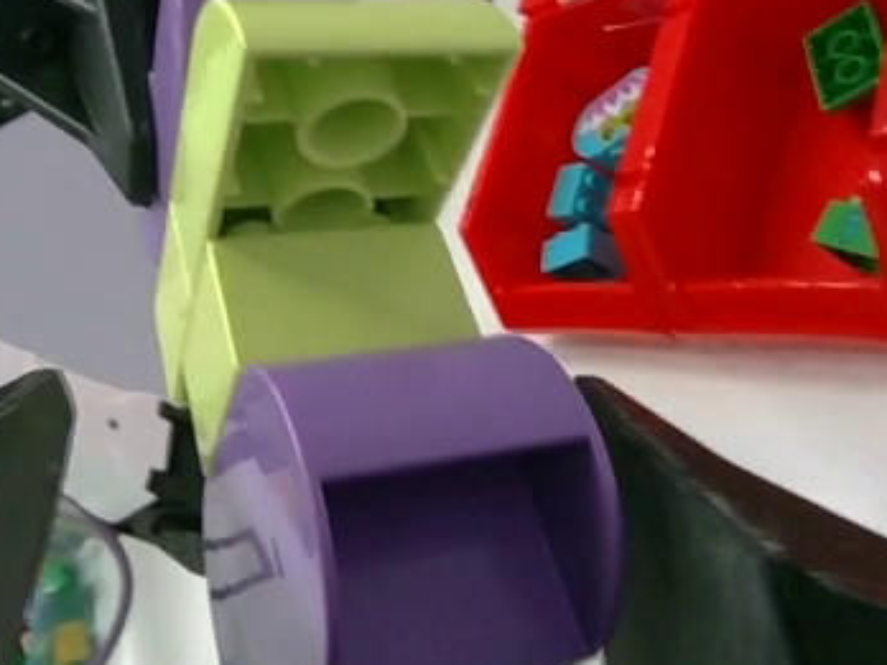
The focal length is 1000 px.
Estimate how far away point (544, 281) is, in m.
0.56
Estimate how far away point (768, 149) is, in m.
0.47
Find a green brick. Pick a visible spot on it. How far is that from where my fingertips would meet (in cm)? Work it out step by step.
Where the fingertips would meet: pixel (312, 392), depth: about 14.9 cm
Green brick: pixel (375, 286), depth: about 12.3 cm
Ahead = object depth - fingertip depth = 12.3 - 14.9 = -2.6 cm
Right of the fingertips: about 0.9 cm
Down from the fingertips: about -1.6 cm
Total distance = sqrt(ahead^2 + right^2 + down^2) = sqrt((-2.6)^2 + 0.9^2 + (-1.6)^2) = 3.2 cm
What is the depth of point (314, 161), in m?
0.12
